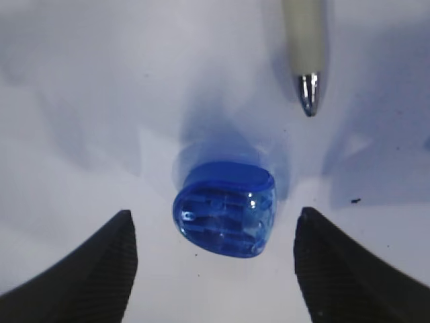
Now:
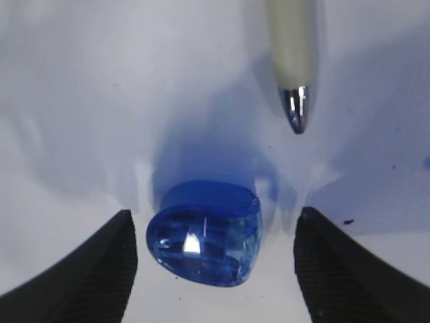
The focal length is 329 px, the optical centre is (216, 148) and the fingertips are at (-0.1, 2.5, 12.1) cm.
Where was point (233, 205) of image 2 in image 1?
[250, 182]
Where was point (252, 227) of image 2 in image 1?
[267, 202]
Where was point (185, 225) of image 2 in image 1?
[207, 199]
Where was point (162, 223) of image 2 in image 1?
[187, 197]
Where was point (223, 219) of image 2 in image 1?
[241, 195]
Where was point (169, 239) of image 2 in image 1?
[193, 213]
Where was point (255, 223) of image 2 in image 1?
[270, 198]
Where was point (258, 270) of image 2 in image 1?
[272, 245]
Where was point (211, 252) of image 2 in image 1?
[230, 225]
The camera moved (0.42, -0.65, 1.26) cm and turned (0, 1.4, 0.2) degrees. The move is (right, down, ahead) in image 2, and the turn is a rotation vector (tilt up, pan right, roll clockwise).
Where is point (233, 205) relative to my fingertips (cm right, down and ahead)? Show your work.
In image 1: (250, 182)
Lens distortion: small
With the camera's turn undone = (250, 182) rotated by (0, -1.4, -0.2) degrees = (242, 182)
Disparity in y = 182 − 205 = -23 px
Pixels from centre = 182 − 148 = 34 px
Depth = (focal length × move down − pixels from centre × move ahead) ÷ disparity = (329 × (-0.65) − 34 × 1.26) ÷ (-23) = (-213.85 − 42.84) ÷ (-23) = -256.69 ÷ (-23) = 11.2 cm
Right of the camera = (x − centre x) × depth ÷ focal length = (233 − 216) × 11.2 ÷ 329 = 0.6 cm
Down from the camera = (y − centre y) × depth ÷ focal length = (205 − 148) × 11.2 ÷ 329 = 1.9 cm
From the fingertips = (right, down, depth) − fingertips = (0.6, 1.9, 11.2) − (-0.1, 2.5, 12.1) = (0.7, -0.6, -0.9) cm
Between the fingers? yes
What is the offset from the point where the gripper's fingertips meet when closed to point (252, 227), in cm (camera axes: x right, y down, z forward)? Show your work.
In image 1: (267, 202)
Lens distortion: small
With the camera's turn undone = (267, 202) rotated by (0, -1.4, -0.2) degrees = (259, 202)
Disparity in y = 202 − 227 = -25 px
Pixels from centre = 202 − 148 = 54 px
Depth = (focal length × move down − pixels from centre × move ahead) ÷ disparity = (329 × (-0.65) − 54 × 1.26) ÷ (-25) = (-213.85 − 68.04) ÷ (-25) = -281.89 ÷ (-25) = 11.3 cm
Right of the camera = (x − centre x) × depth ÷ focal length = (252 − 216) × 11.3 ÷ 329 = 1.2 cm
Down from the camera = (y − centre y) × depth ÷ focal length = (227 − 148) × 11.3 ÷ 329 = 2.7 cm
From the fingertips = (right, down, depth) − fingertips = (1.2, 2.7, 11.3) − (-0.1, 2.5, 12.1) = (1.3, 0.2, -0.8) cm
Between the fingers? yes
